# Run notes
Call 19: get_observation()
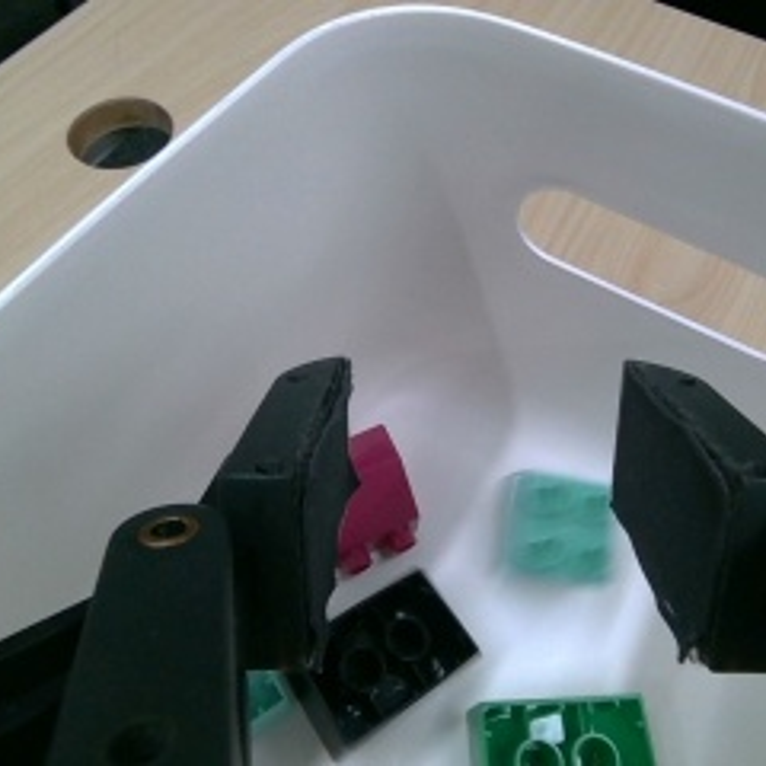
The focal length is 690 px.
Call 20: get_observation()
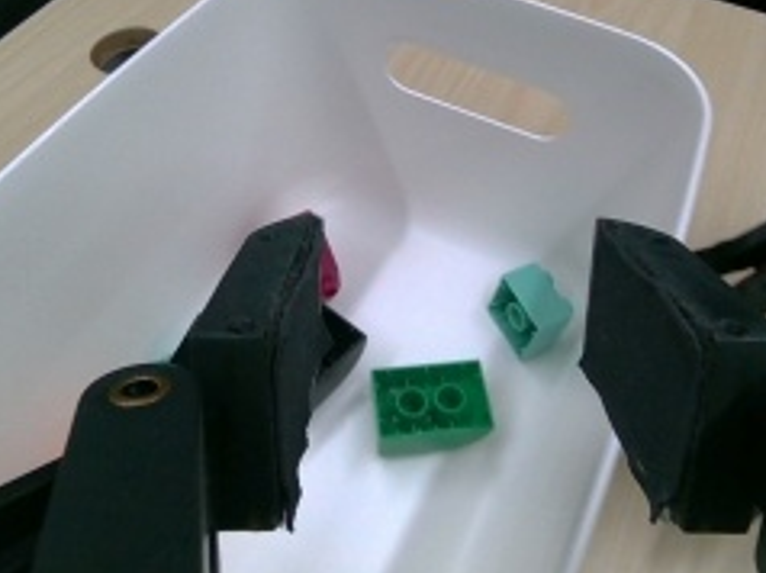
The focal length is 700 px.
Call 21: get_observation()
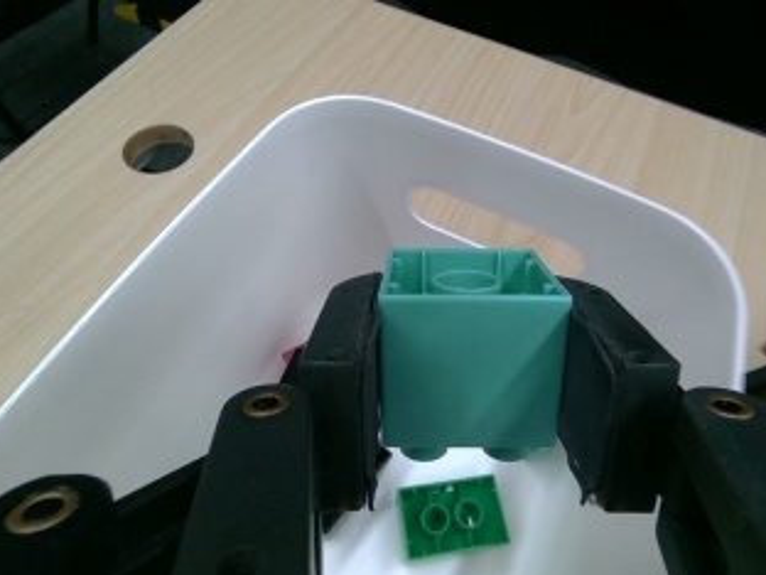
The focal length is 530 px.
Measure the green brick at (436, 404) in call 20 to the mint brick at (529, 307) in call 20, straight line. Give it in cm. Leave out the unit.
6.0
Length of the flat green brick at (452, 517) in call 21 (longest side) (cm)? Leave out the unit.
4.5
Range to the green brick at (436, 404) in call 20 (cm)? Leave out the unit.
28.9
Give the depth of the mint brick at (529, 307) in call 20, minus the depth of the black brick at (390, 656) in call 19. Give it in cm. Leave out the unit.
11.5
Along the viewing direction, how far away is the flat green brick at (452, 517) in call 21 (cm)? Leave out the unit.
24.8
